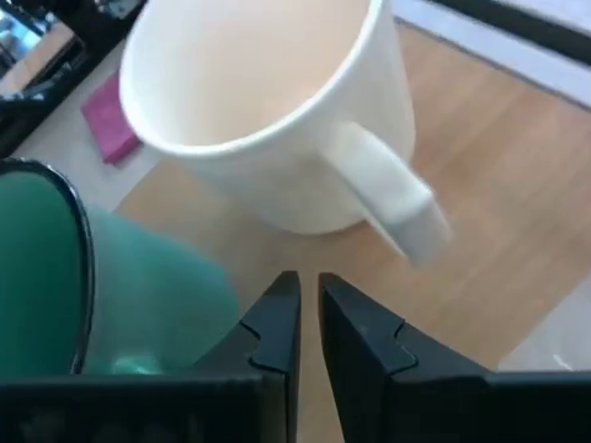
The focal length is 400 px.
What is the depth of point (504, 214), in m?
0.15
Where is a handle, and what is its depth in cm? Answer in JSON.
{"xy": [395, 196], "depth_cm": 9.0}
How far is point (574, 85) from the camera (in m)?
0.15
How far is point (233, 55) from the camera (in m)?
0.15
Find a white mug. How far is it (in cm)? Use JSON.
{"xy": [277, 151], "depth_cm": 10.0}
